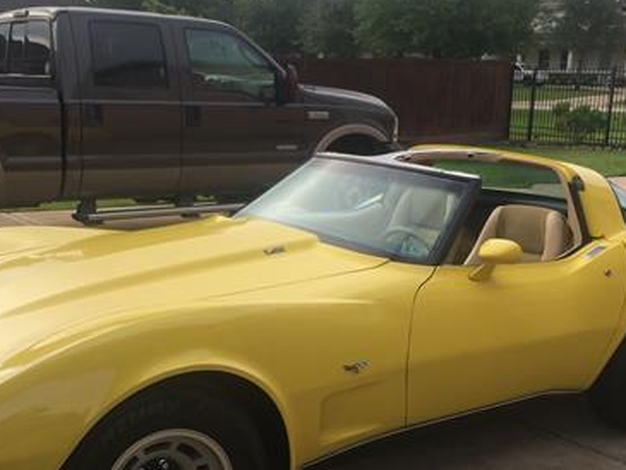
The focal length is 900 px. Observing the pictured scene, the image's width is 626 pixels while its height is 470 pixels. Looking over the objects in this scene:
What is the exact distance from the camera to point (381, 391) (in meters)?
3.26

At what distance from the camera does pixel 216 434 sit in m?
2.79

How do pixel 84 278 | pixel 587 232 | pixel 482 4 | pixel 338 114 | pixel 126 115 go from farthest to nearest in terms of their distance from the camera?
pixel 482 4, pixel 338 114, pixel 126 115, pixel 587 232, pixel 84 278

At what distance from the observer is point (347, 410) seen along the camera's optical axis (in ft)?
10.4

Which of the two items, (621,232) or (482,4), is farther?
(482,4)

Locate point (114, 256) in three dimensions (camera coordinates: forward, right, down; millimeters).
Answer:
(3555, -796, 85)

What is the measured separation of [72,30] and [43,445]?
19.9 feet

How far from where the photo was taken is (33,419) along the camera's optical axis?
2.43m

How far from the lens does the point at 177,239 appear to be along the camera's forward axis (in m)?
3.85

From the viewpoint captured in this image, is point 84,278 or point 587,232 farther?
point 587,232

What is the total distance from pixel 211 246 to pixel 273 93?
5.69 meters

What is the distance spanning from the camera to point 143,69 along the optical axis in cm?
825

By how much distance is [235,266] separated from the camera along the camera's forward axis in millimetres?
3417

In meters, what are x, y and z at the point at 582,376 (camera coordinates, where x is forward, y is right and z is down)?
(4.06, 1.19, 0.63)

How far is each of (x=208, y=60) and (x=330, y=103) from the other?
150 cm

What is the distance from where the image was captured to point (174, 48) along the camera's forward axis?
8469mm

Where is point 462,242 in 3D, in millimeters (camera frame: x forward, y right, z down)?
(4266, 693, 39)

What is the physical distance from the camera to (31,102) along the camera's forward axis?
747 centimetres

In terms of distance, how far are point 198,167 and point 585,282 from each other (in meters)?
5.33

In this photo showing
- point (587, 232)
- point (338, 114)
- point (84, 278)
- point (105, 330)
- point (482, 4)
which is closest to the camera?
point (105, 330)

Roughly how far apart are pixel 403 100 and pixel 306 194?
14.2 m

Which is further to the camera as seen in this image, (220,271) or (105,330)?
(220,271)

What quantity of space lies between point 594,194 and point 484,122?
15.7 m
